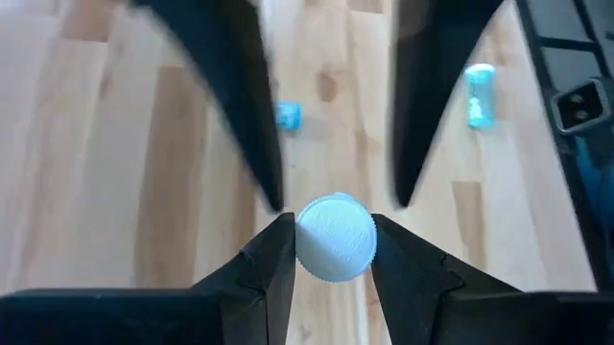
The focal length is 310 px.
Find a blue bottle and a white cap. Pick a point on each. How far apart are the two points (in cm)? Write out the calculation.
Blue bottle: pixel (481, 71), depth ~ 31.6 cm
White cap: pixel (336, 224), depth ~ 9.2 cm
Gap across the image ~ 20.7 cm
Depth gap = 31.6 - 9.2 = 22.4 cm
Distance = sqrt(gap across the image**2 + depth gap**2) = sqrt(20.7**2 + 22.4**2) = 30.5 cm
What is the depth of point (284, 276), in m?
0.07
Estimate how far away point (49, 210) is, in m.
0.22
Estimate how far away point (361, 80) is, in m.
0.31
